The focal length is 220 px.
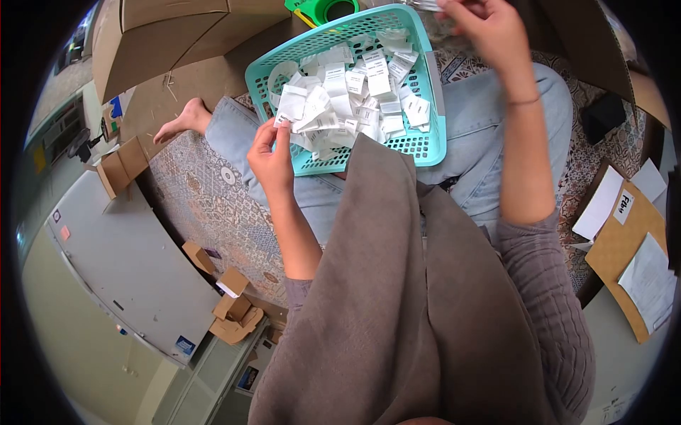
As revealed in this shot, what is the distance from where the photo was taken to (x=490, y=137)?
0.241 meters

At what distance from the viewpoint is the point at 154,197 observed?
107.5 cm

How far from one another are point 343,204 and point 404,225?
66mm

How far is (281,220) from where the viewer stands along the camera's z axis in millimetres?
290

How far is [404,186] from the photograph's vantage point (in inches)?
9.69

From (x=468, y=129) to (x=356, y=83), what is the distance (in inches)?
7.57

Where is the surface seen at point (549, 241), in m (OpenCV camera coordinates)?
(0.236, 0.024, 0.179)

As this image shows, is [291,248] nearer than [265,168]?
No

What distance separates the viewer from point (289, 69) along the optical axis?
1.149ft

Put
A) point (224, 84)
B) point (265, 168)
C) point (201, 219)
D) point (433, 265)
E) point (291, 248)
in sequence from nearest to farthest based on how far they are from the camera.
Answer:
point (433, 265) → point (265, 168) → point (291, 248) → point (224, 84) → point (201, 219)

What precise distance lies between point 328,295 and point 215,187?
80.8cm

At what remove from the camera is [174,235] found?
1288mm

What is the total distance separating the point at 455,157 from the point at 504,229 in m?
0.140

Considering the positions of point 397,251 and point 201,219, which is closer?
point 397,251

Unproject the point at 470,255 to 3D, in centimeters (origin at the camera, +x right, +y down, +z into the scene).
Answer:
(11.4, 3.3, 18.7)

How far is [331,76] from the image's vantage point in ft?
1.034

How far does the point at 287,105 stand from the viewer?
0.258 m

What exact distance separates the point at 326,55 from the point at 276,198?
0.286 m

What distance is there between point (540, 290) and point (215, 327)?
2.144 meters

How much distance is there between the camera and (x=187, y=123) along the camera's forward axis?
463 millimetres

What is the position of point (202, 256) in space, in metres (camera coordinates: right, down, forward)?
(-1.090, 0.259, 1.305)

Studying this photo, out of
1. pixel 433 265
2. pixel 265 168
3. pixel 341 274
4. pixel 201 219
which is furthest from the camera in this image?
pixel 201 219
